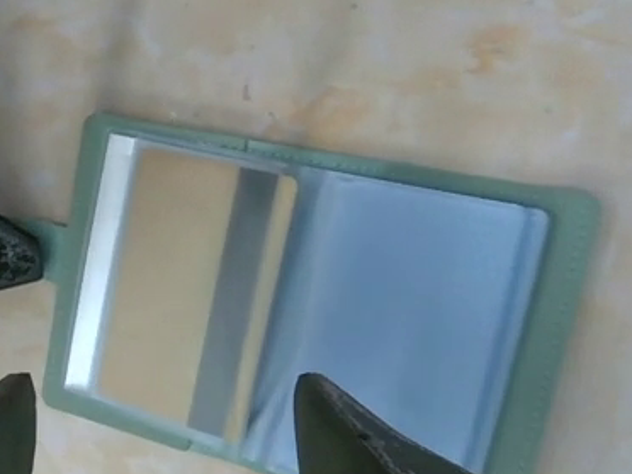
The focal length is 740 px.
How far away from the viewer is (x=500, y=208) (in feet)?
0.70

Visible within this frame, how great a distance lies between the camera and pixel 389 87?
0.742ft

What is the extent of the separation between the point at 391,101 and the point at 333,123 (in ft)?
0.06

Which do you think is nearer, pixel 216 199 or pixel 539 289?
pixel 539 289

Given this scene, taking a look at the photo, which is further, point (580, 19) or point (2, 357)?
point (2, 357)

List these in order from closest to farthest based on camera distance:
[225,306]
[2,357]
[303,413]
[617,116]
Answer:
[303,413], [617,116], [225,306], [2,357]

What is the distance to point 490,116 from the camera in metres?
0.22

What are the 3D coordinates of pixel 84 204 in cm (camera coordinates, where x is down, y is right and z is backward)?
(-1.2, -8.2, -25.1)

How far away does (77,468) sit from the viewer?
255mm

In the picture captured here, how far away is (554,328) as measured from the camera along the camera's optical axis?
214 millimetres

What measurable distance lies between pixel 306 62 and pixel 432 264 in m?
0.07

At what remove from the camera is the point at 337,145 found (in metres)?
0.23

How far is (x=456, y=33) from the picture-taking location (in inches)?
8.73

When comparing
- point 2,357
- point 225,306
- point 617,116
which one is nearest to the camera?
point 617,116

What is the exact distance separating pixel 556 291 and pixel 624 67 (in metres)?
0.06

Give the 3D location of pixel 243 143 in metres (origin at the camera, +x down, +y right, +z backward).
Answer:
(-0.030, -0.024, -0.236)

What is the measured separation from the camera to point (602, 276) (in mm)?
214

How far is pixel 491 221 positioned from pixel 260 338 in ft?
0.25

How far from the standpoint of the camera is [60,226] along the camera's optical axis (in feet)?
0.83

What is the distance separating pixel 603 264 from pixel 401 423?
0.229ft

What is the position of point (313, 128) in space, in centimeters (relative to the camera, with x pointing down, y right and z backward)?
(-3.3, -0.2, -23.2)

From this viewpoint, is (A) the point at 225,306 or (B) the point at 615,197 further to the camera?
(A) the point at 225,306

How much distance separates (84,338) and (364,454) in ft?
0.58
